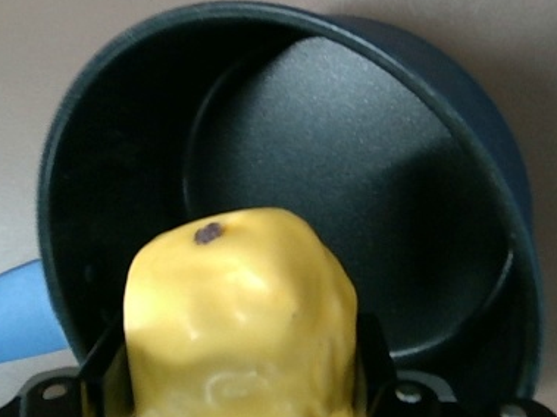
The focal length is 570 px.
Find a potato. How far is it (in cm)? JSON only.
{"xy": [241, 342], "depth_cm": 12.5}
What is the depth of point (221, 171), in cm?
26.7
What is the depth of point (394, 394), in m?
0.113
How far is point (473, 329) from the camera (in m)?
0.224
